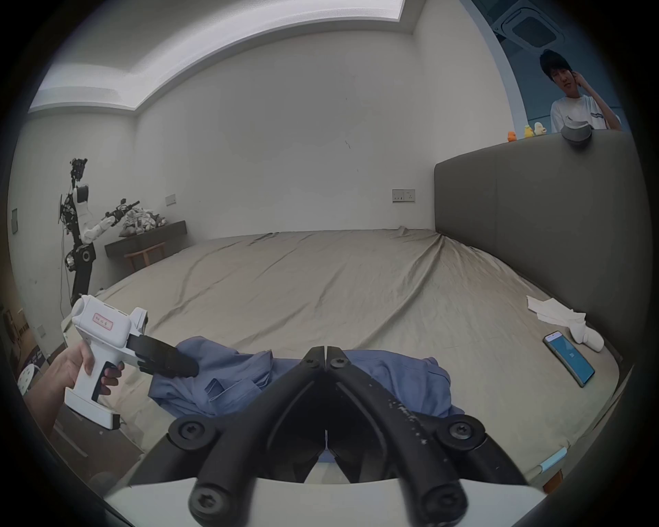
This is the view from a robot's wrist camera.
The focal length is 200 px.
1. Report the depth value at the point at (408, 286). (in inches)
~21.0 in
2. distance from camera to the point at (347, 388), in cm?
~7.0 cm
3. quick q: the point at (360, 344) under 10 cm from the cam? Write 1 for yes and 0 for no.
0
